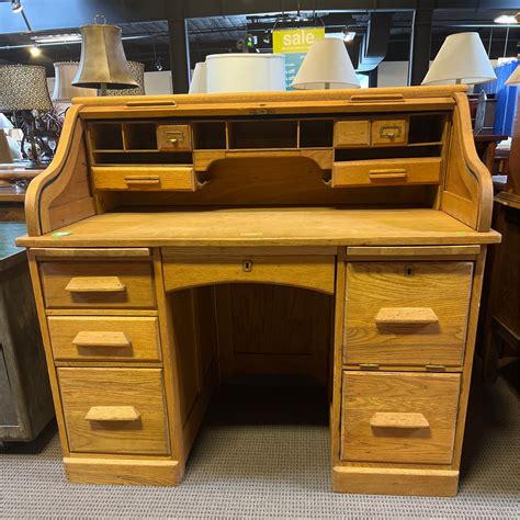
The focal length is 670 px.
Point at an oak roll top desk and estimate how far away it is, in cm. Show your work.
Location: (261, 273)
Edge pixels: (34, 280), (482, 270)
Size in pixels = √((482 - 34)² + (280 - 270)²) = 448 px
True size ≈ 140.6 cm
Depth = focal length × true size / size in pixels = 670 × 140.6 / 448 = 210.3 cm
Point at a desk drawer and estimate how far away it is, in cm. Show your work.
Location: (249, 271)
Edge pixels: (164, 271), (332, 271)
Size in pixels = 332 - 164 = 168 px
True size ≈ 49.4 cm
Depth = focal length × true size / size in pixels = 670 × 49.4 / 168 = 197.0 cm
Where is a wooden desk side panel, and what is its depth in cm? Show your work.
Location: (466, 174)
Edge pixels: (456, 92), (474, 228)
Size in pixels = √((474 - 456)² + (228 - 92)²) = 137 px
True size ≈ 41.0 cm
Depth = focal length × true size / size in pixels = 670 × 41.0 / 137 = 200.5 cm
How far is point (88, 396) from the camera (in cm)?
212.5
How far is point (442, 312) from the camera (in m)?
1.964
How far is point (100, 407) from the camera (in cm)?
213.0
